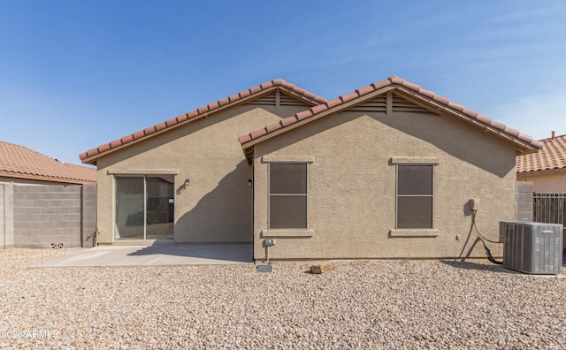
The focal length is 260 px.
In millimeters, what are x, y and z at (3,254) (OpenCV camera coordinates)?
(-8781, 2519, 8219)

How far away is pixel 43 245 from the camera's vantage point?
30.3 ft

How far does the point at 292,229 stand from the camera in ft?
23.3

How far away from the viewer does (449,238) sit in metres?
7.23

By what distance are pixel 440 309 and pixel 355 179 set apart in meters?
3.57

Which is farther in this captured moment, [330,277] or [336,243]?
[336,243]

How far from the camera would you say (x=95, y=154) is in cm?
919

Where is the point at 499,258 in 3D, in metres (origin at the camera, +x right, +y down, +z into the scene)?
(6.00, 2.32, 7.24)

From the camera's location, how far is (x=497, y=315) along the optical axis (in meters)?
4.23

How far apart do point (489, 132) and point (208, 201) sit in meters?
9.04

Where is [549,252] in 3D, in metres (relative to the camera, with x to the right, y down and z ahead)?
(6.32, 1.83, 6.19)

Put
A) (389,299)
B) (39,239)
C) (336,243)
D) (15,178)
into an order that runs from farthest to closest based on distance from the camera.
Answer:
(15,178) → (39,239) → (336,243) → (389,299)

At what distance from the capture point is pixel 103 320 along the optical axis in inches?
159

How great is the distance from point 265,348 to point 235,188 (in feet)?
22.2

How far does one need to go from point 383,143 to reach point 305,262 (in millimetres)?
3911

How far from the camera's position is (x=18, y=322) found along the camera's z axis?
4.00m

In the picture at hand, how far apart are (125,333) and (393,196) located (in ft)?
21.6

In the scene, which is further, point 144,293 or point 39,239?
point 39,239

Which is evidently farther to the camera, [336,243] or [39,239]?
[39,239]

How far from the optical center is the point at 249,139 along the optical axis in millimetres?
6938

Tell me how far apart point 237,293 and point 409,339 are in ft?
9.78

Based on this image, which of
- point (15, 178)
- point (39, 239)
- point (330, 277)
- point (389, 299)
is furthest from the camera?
point (15, 178)

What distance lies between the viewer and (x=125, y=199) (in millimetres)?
9609
